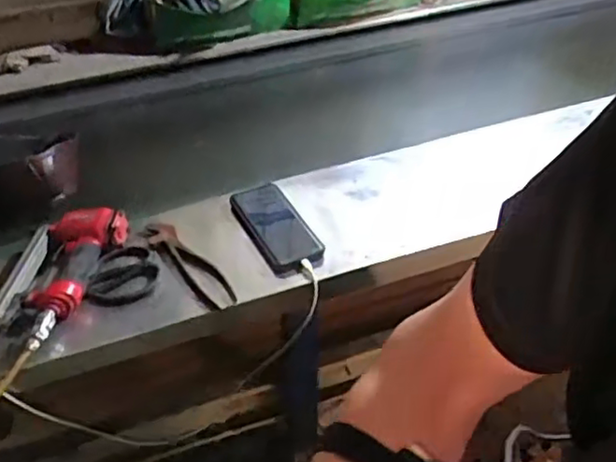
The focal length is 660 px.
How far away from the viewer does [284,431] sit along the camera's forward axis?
157.0 cm

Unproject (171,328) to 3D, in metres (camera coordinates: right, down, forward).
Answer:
(-0.191, 0.136, 0.907)

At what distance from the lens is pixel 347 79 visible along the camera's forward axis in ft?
4.693

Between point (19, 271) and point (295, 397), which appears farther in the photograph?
point (295, 397)

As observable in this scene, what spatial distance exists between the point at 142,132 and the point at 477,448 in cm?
99.4

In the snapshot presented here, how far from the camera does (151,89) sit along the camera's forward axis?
140.9 cm

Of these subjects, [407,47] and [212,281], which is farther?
[407,47]

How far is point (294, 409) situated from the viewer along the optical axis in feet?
5.078

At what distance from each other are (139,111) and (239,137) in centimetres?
20.9

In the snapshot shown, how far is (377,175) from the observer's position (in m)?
1.111

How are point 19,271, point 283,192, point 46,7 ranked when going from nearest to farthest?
point 46,7, point 19,271, point 283,192

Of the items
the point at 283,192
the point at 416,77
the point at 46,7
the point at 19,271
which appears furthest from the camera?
the point at 416,77

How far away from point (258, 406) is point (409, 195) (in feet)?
2.267

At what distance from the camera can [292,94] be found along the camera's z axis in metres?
1.401

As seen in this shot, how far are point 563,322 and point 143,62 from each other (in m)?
1.217

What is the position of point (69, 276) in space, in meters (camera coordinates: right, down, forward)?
(-0.344, 0.065, 0.931)

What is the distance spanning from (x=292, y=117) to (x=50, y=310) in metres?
0.713

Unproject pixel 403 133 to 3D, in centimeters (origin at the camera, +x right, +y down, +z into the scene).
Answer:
(21.0, -21.5, 145.7)

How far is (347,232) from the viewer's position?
3.469 feet

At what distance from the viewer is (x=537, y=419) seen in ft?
1.384

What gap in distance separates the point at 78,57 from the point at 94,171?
1.352 feet

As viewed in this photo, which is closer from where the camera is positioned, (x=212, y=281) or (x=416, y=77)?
(x=212, y=281)

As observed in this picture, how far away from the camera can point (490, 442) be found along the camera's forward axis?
16.86 inches
